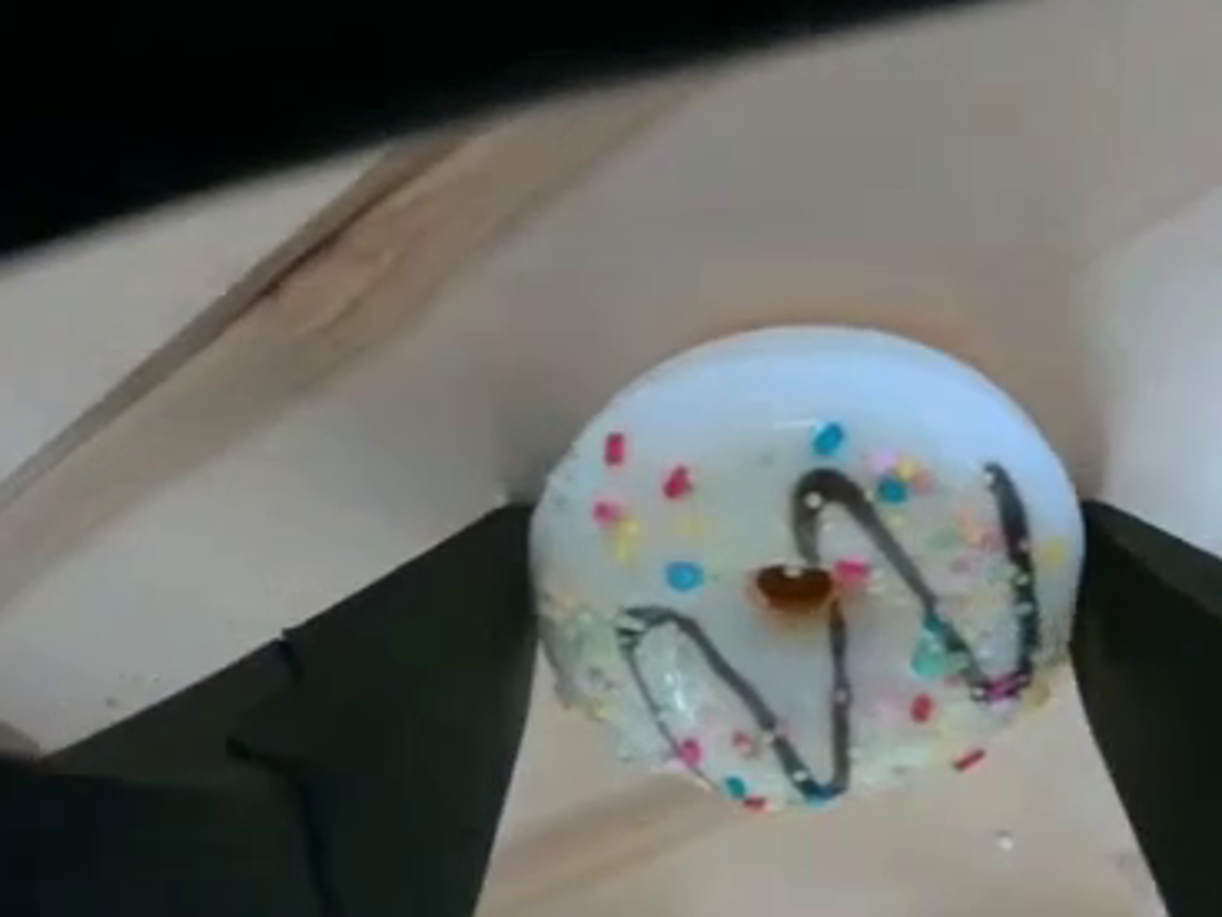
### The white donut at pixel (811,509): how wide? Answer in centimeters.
4.7 centimeters

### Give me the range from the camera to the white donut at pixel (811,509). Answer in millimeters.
88 millimeters

